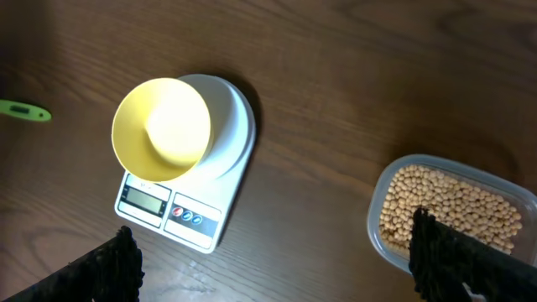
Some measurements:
Query: Lateral shift needed to align the end effector with the white scale at pixel (211, 220)? [cm]
Result: 7 left
Query: How much does the wrist need to advance for the fingertips to be even with the pale yellow bowl at pixel (161, 128)? [cm] Digits only.
Result: 25
Query: Determine the left-right offset of the pale yellow bowl at pixel (161, 128) from the fingertips. [cm]
Result: 14 left
Query: Guess how far the white scale at pixel (211, 220) is from the lens. [cm] Digits only.
Result: 35
